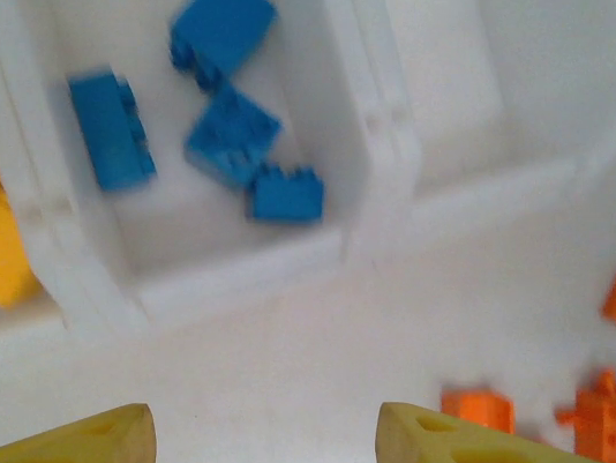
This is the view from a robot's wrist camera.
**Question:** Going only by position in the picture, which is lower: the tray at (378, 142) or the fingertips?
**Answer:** the fingertips

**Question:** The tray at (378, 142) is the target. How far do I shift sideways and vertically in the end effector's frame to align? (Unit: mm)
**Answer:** right by 41 millimeters and up by 39 millimeters

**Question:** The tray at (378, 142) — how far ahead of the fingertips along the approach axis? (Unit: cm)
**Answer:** 9.4 centimeters

